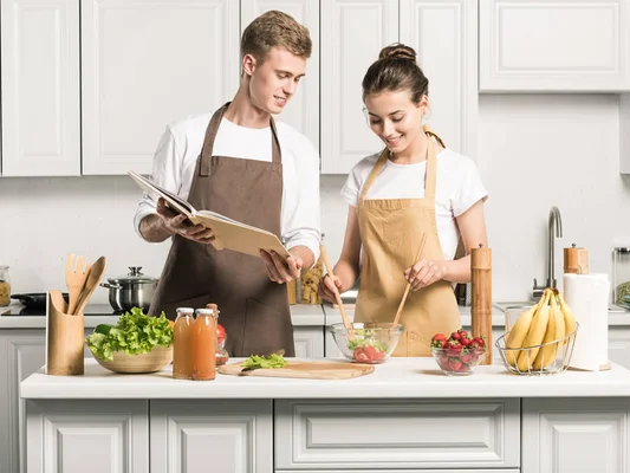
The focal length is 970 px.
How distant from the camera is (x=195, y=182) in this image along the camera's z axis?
10.1 feet

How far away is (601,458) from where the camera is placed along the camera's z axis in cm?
244

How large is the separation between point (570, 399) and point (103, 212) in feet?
9.61

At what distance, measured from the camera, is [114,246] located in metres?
4.78

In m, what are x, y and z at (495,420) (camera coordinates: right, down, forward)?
(0.45, 0.46, 2.44)

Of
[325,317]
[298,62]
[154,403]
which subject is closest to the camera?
[154,403]

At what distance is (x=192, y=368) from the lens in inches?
95.5

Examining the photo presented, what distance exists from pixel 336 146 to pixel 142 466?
88.0 inches

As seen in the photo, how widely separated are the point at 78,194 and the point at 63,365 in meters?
2.38

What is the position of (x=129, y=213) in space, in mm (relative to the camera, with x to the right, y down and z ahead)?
(-911, -113, 4787)

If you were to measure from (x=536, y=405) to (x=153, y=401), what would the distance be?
0.96 metres

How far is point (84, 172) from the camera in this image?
4381 millimetres

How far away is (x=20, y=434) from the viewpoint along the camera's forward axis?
4.21 m

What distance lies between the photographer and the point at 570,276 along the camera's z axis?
8.38 feet

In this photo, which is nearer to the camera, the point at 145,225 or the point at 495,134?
the point at 145,225

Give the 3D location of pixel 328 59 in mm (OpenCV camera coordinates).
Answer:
(58, -791, 4359)

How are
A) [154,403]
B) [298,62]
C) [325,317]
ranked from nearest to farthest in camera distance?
[154,403] → [298,62] → [325,317]

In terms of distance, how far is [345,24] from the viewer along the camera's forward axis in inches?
171

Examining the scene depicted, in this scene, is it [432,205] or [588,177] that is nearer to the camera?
[432,205]

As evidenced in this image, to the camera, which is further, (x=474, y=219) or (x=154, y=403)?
(x=474, y=219)

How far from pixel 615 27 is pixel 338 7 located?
1258 mm

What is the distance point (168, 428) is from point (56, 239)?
8.39 ft

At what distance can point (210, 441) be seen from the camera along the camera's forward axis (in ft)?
8.01
